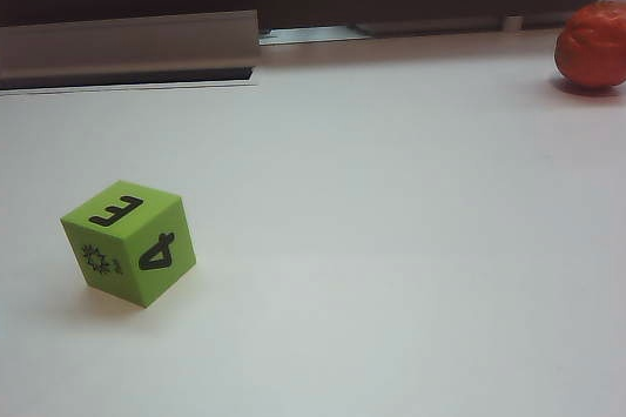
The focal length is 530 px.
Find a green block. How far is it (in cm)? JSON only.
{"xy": [128, 236], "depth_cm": 29.0}
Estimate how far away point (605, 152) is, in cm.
41.7
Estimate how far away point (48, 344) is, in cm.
30.0
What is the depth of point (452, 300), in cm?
30.0
